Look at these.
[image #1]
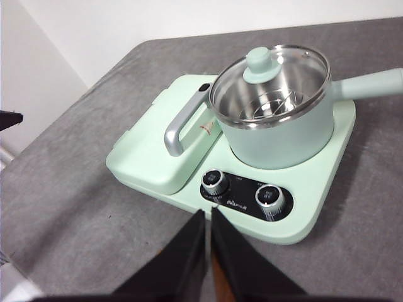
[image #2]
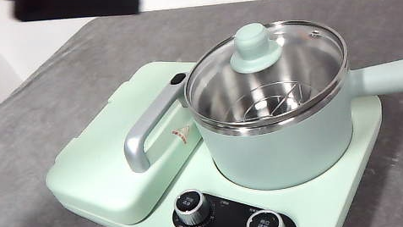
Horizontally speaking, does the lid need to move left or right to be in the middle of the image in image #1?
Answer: Left
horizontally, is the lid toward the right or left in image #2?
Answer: Right
